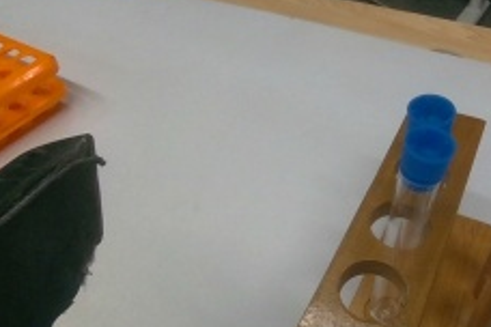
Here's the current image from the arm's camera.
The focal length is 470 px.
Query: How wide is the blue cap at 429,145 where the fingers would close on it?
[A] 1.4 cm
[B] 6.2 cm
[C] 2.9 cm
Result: A
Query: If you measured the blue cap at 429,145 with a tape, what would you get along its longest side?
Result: 2.1 cm
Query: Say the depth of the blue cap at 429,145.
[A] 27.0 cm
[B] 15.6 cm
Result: B
